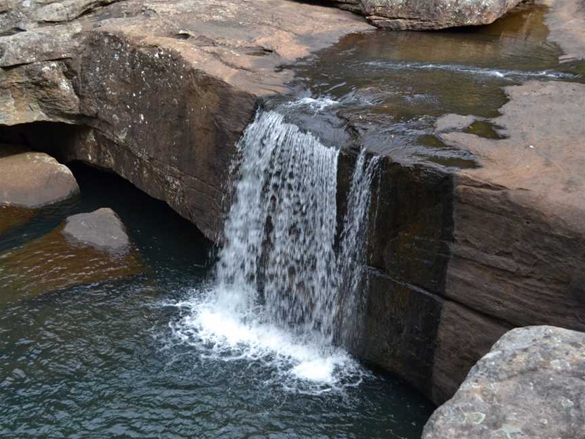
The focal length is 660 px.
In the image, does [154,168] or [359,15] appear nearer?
[154,168]

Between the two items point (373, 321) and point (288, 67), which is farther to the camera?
point (288, 67)

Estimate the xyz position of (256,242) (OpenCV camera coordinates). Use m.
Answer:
(-0.36, 0.24, 6.80)

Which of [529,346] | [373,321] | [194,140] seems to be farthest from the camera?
[194,140]

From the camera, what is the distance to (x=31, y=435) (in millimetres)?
5078

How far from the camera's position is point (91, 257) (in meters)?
7.42

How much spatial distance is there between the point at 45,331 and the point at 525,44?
6.89m

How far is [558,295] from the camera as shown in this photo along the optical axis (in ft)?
14.9

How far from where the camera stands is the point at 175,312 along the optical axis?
6625 millimetres

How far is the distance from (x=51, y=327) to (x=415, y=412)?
3456mm

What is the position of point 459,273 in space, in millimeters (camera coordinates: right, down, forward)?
(1258, 406, 5000)

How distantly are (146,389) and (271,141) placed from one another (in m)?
2.59

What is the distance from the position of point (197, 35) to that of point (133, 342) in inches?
160

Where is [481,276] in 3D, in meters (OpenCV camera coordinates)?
(1.39, 0.42, 4.88)

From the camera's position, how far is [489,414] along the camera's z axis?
3.06 meters

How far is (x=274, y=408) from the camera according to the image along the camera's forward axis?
538 centimetres

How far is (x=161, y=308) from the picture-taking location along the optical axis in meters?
6.67

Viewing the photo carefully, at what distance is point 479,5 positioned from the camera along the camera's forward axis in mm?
9297

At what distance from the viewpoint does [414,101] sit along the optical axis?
652 cm

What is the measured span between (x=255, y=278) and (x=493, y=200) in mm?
2901

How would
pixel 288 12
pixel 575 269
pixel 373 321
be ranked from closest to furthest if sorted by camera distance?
pixel 575 269, pixel 373 321, pixel 288 12

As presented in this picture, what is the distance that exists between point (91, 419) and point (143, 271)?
231 cm

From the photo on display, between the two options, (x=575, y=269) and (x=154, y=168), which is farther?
(x=154, y=168)
